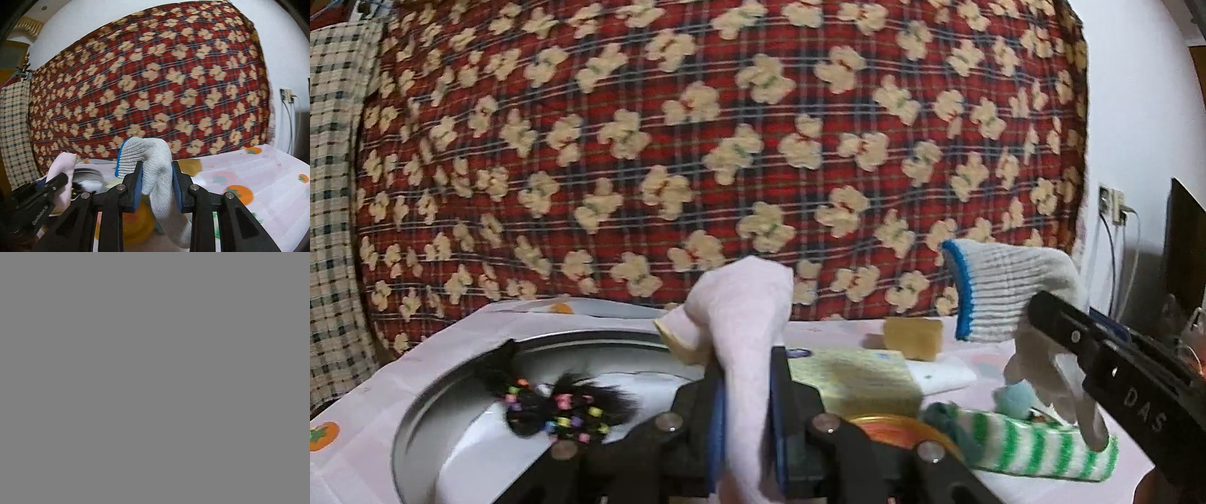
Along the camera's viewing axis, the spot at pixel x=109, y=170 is 48.5cm out.
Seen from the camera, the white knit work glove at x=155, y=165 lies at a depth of 10.3cm.
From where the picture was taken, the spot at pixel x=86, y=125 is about 51.4cm away.
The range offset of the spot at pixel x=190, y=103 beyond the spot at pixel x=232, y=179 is 16.8cm.
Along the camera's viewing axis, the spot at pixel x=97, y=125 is 50.5cm out.
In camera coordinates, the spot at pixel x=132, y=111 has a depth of 47.5cm.
